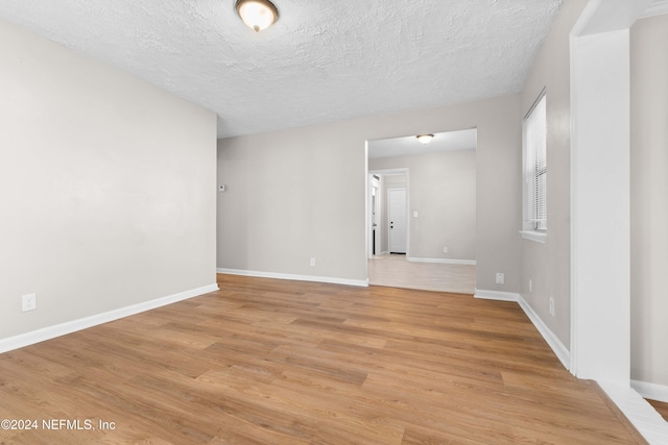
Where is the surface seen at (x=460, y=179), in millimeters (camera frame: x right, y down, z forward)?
(2892, -976, 6480)

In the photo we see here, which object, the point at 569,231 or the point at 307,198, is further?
the point at 307,198

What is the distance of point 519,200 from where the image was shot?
328cm

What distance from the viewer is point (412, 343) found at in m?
2.19

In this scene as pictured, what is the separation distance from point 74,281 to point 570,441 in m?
3.53

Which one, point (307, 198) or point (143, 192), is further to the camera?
point (307, 198)

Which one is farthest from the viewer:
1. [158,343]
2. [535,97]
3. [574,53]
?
[535,97]

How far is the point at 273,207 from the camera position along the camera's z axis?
4762 mm

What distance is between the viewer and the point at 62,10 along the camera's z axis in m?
2.01

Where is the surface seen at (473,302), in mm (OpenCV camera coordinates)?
(1607, 927, 3277)

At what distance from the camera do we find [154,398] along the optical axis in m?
1.50

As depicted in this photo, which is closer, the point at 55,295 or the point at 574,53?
the point at 574,53

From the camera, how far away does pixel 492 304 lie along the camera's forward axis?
3193 millimetres

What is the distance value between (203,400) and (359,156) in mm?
3450

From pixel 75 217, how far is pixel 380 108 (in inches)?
138

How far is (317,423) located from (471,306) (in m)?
2.40

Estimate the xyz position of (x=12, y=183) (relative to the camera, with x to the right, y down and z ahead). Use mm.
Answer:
(-2408, -289, 2125)

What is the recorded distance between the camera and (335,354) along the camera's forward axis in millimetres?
1997

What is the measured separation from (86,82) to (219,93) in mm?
1209

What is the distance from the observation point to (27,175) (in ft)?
7.25

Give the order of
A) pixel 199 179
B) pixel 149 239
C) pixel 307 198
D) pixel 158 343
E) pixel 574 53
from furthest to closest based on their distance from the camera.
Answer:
pixel 307 198
pixel 199 179
pixel 149 239
pixel 158 343
pixel 574 53

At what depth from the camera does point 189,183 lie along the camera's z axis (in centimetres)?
357

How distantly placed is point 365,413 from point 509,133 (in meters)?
3.39
